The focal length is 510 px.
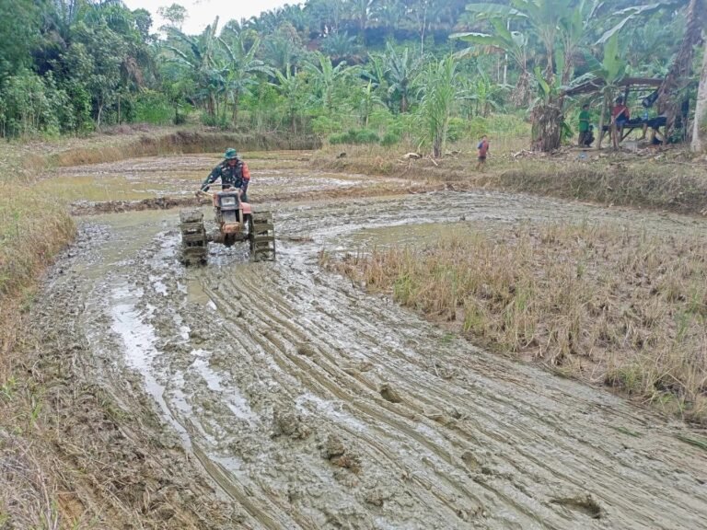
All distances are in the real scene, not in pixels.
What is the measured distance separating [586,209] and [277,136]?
21910mm

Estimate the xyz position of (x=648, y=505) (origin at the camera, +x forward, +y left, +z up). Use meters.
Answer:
(2.73, -1.57, -1.28)

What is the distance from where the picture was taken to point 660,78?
15391 mm

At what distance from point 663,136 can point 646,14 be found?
3.51 metres

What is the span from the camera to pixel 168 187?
15766mm

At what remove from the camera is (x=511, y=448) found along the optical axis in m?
3.23

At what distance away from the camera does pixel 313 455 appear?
3186 millimetres

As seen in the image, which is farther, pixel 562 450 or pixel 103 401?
pixel 103 401

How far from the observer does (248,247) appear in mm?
8562

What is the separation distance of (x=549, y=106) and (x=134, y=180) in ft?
46.0

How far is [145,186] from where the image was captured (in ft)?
52.2

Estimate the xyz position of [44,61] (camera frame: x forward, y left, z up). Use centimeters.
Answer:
(2247, 1351, 892)

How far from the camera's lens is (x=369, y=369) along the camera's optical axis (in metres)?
4.29

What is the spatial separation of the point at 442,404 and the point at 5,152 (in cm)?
1635

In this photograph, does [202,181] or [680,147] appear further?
[202,181]

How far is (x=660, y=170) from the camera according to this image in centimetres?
1202

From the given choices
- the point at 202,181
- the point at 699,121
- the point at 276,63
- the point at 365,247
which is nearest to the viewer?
the point at 365,247

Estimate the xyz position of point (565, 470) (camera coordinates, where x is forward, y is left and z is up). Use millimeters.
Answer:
(3006, -1242, -1204)

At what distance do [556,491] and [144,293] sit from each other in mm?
5160

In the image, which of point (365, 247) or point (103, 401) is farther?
point (365, 247)

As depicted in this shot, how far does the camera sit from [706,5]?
14.1 metres

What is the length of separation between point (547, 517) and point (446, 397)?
1.24m

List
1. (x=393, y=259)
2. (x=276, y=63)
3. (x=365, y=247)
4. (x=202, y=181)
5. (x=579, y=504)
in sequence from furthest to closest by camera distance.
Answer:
(x=276, y=63), (x=202, y=181), (x=365, y=247), (x=393, y=259), (x=579, y=504)
